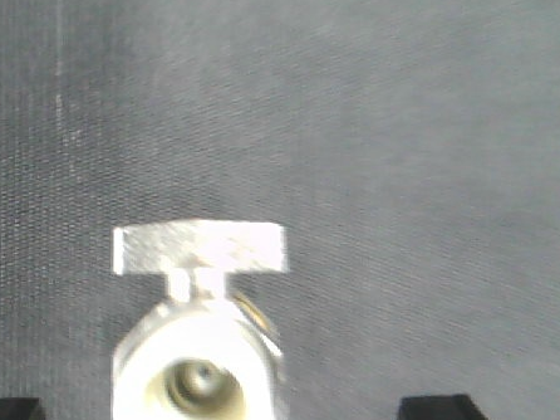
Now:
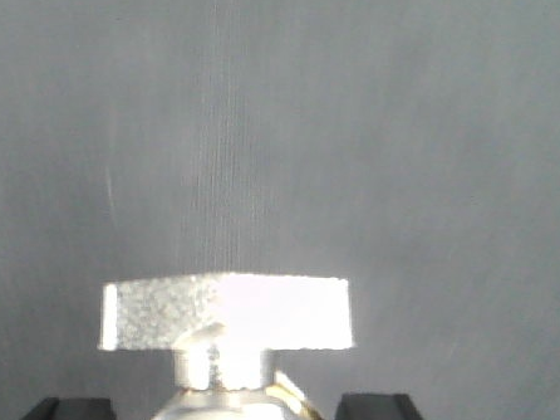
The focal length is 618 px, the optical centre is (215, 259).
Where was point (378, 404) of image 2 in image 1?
on the gripper
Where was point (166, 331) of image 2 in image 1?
moved
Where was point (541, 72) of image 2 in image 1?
out of view
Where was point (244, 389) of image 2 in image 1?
moved
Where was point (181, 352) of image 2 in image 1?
moved
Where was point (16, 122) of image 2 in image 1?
out of view
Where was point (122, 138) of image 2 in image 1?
[26, 70]
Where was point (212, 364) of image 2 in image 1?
moved
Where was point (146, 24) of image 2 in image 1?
out of view
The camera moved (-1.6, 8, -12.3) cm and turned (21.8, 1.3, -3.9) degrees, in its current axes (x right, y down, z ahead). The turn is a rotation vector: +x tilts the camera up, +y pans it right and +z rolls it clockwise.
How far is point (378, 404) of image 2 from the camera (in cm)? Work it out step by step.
Same point in image 1: it moves with the camera, so can't triangulate
Estimated depth ≈ 10.4 cm
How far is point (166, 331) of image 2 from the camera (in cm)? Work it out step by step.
Same point in image 1: it moved, so can't triangulate
Estimated depth ≈ 11.0 cm
